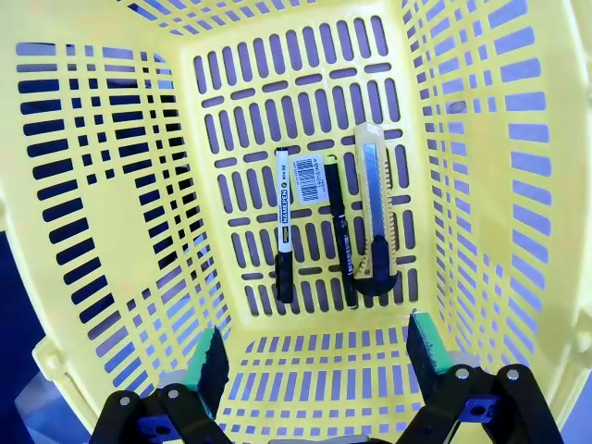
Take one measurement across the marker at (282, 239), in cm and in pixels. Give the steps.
Actual size ≈ 13.8 cm
Endpoints: (280, 148), (285, 302)
Size in the image = √((285 - 280)² + (302 - 148)²) = 154 px
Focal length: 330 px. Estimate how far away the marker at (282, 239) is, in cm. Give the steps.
Distance = focal length × actual size / size in the image = 330 × 13.8 / 154 = 29.6 cm
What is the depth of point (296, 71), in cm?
25.4
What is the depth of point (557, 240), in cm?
10.4
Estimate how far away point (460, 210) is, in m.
0.21
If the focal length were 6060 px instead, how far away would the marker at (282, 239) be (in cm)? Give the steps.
Distance = focal length × actual size / size in the image = 6060 × 13.8 / 154 = 543.0 cm
